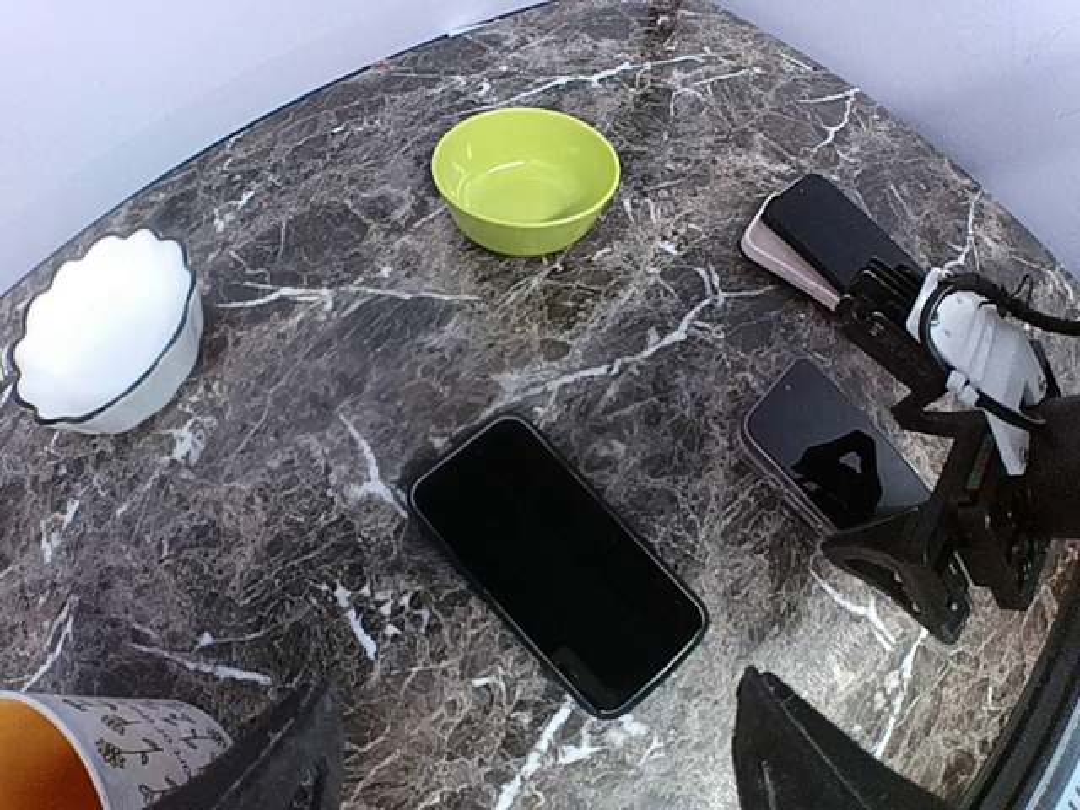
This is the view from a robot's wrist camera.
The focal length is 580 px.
I'm curious how wide the black phone @ 557,564 is. Report lengths in m. Roughly is fine. Answer in JSON.
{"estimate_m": 0.07}
Distance, the white scalloped bowl @ 103,329 to the patterned cup @ 85,758? Report lengths in m. Roughly is fine. Answer in JSON.
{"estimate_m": 0.29}
